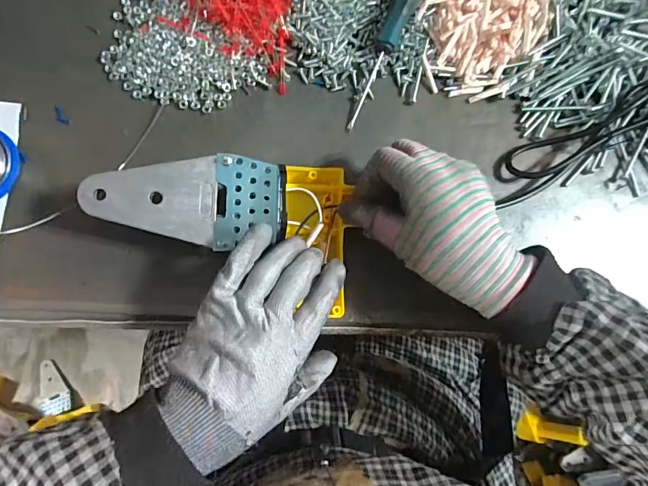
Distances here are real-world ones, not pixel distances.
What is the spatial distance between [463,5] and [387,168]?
7.46 inches

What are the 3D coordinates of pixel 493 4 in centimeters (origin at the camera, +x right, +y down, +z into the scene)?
(14.6, -20.7, 35.6)

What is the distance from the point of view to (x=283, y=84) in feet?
1.141

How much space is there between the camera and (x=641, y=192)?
384 millimetres

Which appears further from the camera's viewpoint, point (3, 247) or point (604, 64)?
point (604, 64)

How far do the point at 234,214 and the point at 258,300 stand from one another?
0.069 m

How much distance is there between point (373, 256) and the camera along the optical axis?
346 millimetres

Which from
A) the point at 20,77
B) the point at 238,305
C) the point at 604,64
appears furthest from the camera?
the point at 604,64

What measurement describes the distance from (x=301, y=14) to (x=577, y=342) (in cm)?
32.2

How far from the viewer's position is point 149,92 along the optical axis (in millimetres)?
331

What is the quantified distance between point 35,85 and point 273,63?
196mm

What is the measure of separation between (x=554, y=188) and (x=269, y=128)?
257mm

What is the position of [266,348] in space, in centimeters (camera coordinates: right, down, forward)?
(-3.6, 6.5, 25.5)

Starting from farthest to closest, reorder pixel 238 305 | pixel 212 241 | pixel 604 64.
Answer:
pixel 604 64 > pixel 212 241 > pixel 238 305

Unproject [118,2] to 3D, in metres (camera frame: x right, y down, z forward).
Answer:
(-0.177, -0.206, 0.343)

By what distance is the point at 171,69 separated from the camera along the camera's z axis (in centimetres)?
33.0

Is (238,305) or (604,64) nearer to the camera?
(238,305)

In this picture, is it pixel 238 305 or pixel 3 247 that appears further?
pixel 3 247

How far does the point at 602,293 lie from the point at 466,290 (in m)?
0.084

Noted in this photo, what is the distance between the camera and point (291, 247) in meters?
0.284

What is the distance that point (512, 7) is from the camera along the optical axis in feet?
1.172

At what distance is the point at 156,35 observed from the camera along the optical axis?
0.331 metres

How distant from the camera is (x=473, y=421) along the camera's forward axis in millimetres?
452
